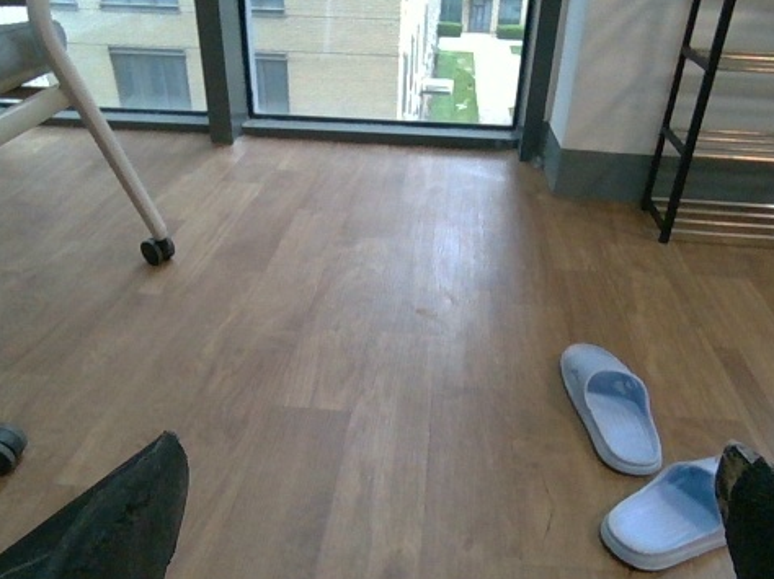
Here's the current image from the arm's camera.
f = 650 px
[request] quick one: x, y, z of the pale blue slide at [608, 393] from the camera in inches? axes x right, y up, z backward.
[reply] (11.4, -3.7, -33.5)
